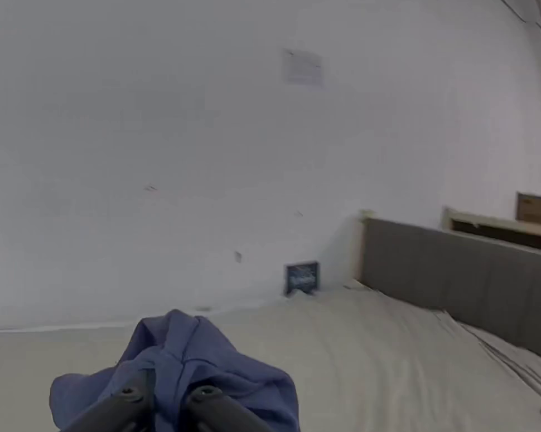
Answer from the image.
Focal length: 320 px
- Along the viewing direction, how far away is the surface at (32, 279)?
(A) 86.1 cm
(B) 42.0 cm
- A
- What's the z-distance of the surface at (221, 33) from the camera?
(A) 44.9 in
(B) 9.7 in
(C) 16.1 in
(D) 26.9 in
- A
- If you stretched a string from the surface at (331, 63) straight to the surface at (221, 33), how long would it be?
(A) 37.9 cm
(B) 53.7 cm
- B
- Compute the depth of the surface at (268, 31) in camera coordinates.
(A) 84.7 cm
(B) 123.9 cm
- B
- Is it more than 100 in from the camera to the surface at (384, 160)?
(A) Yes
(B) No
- B
